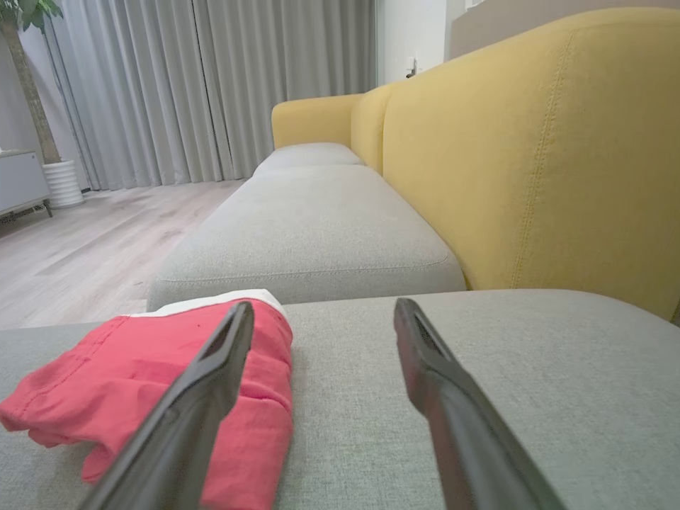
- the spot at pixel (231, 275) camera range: 22.5 inches
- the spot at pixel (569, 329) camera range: 13.1 inches
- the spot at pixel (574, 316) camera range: 14.1 inches
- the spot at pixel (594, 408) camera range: 9.2 inches
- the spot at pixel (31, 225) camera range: 92.1 inches
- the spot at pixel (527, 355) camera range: 11.4 inches
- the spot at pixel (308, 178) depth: 47.3 inches
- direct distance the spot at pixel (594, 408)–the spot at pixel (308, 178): 42.2 inches
